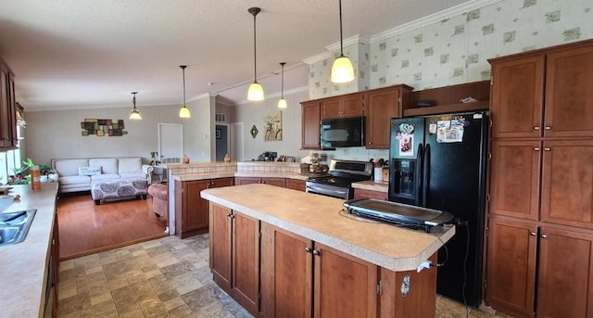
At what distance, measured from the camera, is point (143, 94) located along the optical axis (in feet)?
21.9

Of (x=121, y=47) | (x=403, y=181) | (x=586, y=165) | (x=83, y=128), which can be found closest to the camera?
(x=586, y=165)

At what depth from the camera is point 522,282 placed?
216cm

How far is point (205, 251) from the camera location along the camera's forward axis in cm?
355

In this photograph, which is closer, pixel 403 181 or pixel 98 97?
pixel 403 181

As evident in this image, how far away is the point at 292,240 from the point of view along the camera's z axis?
5.80ft

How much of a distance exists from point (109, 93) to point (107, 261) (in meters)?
4.31

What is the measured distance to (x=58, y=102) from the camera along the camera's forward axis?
22.2 ft

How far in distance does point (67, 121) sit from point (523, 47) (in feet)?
31.8

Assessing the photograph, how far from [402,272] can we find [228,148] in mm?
8239

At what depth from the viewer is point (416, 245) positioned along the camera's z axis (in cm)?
131

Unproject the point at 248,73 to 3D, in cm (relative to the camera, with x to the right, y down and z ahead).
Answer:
(-87, -155, 519)

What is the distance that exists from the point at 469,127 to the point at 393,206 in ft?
3.49

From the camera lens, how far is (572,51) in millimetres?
1922

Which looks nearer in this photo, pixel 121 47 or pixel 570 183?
pixel 570 183

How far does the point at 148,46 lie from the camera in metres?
3.34

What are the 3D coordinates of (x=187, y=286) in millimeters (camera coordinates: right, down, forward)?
(-1029, 1200, 2705)

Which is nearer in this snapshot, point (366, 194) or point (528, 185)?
point (528, 185)

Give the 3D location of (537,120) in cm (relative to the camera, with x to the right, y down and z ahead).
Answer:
(174, -28, 206)

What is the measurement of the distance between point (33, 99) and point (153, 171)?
309cm

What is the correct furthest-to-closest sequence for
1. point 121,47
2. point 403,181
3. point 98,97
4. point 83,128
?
1. point 83,128
2. point 98,97
3. point 121,47
4. point 403,181

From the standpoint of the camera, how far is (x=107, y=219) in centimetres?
502

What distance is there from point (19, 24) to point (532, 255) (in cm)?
452
